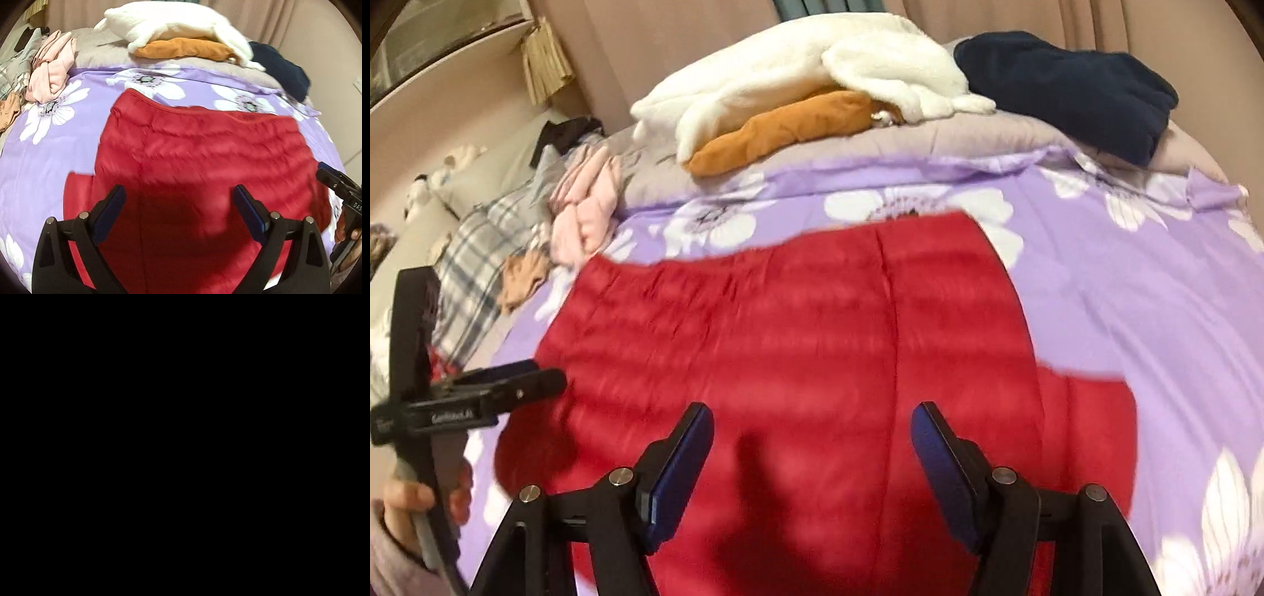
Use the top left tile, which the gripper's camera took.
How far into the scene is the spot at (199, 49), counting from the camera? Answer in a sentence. The spot at (199, 49) sits about 340mm away.
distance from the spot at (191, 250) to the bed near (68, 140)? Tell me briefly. Straight line: 281mm.
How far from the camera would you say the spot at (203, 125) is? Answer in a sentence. The spot at (203, 125) sits about 174mm away.
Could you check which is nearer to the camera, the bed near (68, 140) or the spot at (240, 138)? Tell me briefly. The spot at (240, 138), I think.
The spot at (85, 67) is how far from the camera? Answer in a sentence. That's 324mm.
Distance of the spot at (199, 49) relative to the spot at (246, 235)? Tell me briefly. Straight line: 448mm.
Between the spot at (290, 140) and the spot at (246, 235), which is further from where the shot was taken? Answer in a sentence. The more distant is the spot at (290, 140).
